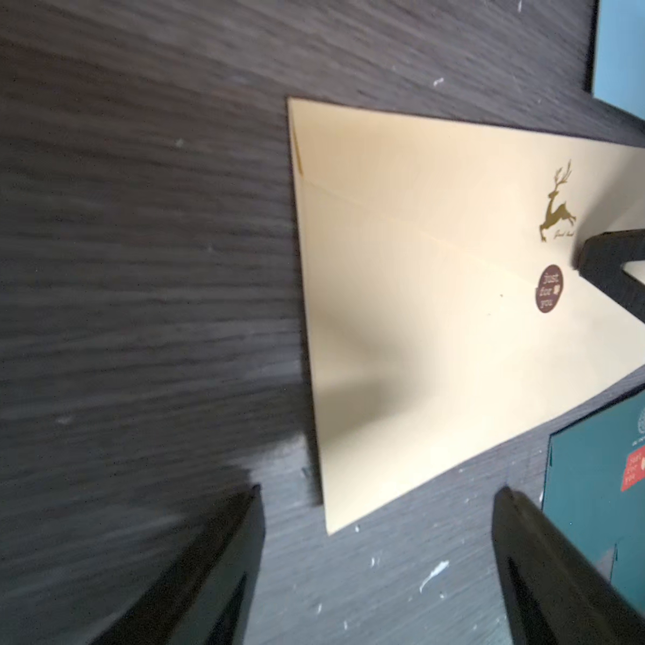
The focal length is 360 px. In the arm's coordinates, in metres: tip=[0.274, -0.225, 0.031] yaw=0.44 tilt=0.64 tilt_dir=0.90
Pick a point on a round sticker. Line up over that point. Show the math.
Round sticker: at (549, 288)
Going straight down, the gripper lands at: (337, 480)
Gap right in the picture ~ 0.095 m
Gap up in the picture ~ 0.048 m
Picture right, in the arm's axes = (cos(yaw), sin(yaw)) = (cos(0.44), sin(0.44)) = (0.905, 0.426)
Picture up, in the arm's axes = (-sin(yaw), cos(yaw)) = (-0.426, 0.905)
Move = gap right * picture right + gap up * picture up = 0.095 * (0.905, 0.426) + 0.048 * (-0.426, 0.905) = (0.066, 0.084) m
Target = tip + move = (0.274, -0.225) + (0.066, 0.084) = (0.340, -0.141) m
Distance to move = sqrt(0.066**2 + 0.084**2) = 0.107 m
Lined up before the move (within 0.02 m)? 0.107 >= 0.02, so no
